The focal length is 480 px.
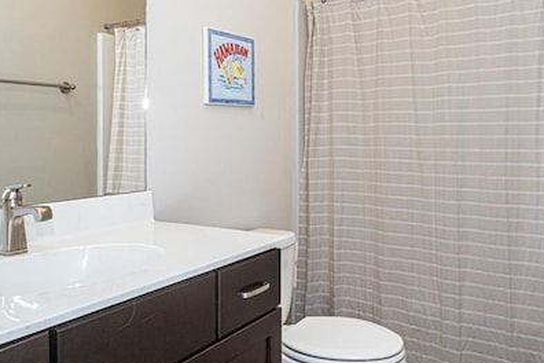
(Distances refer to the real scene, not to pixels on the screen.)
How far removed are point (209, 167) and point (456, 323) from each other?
1.22 m

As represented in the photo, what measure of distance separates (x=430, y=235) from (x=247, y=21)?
1207mm

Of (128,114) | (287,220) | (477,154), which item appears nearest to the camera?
(128,114)

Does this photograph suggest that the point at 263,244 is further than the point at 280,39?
No

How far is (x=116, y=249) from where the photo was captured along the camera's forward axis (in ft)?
4.31

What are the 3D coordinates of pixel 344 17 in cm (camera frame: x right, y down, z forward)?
(34, -78, 219)

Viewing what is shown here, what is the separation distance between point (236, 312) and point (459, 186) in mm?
1188

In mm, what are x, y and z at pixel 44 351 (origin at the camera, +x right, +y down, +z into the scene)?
(-350, 260, 812)

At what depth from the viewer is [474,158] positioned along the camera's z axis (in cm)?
190

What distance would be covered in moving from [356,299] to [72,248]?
139 centimetres

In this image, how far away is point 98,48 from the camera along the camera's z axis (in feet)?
4.95

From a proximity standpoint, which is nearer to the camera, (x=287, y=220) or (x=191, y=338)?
(x=191, y=338)

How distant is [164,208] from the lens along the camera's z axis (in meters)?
1.69

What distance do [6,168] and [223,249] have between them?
24.0 inches

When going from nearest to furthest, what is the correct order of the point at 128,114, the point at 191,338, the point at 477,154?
the point at 191,338, the point at 128,114, the point at 477,154

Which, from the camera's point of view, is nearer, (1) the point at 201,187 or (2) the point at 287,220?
(1) the point at 201,187

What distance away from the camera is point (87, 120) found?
1.50 meters

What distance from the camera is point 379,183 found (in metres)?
2.15

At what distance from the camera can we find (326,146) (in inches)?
89.7

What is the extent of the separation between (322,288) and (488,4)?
1.48 metres

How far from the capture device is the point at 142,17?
1.57 meters

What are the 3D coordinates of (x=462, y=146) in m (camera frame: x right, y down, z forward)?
(0.79, -0.14, 1.92)

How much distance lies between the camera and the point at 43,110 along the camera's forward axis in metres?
1.40
